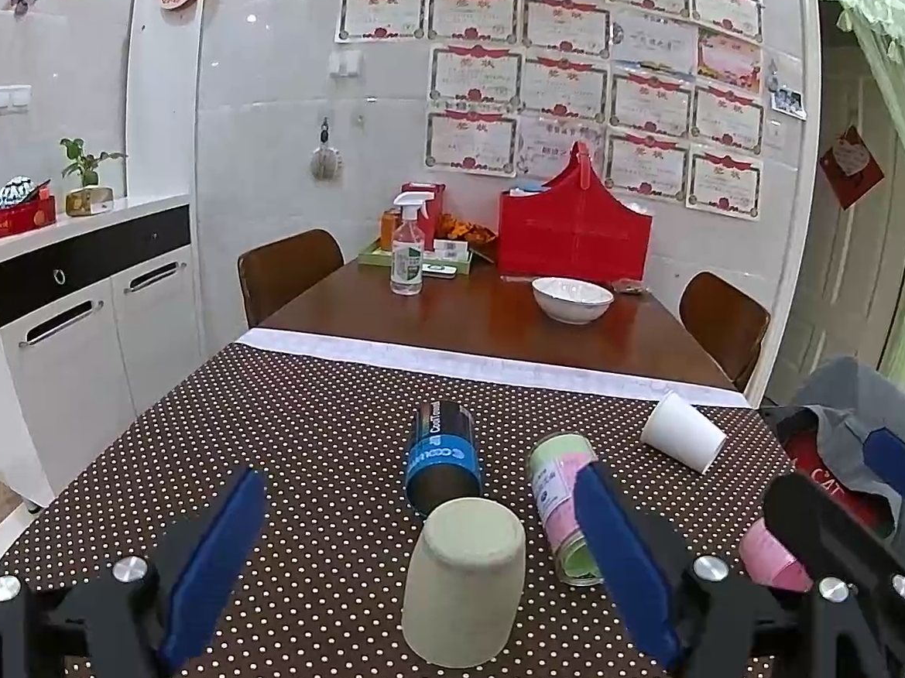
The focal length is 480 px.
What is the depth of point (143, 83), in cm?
138.8
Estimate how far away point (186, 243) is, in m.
1.569
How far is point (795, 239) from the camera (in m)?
1.222
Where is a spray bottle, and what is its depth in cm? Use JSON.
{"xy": [408, 245], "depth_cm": 97.8}
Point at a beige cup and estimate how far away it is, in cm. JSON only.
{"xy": [464, 582], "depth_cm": 24.3}
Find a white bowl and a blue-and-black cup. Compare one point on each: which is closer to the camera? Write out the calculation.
White bowl: pixel (570, 299), depth ≈ 87.0 cm
Blue-and-black cup: pixel (443, 458), depth ≈ 39.3 cm
Depths: 39.3 < 87.0
Closer to the camera: blue-and-black cup
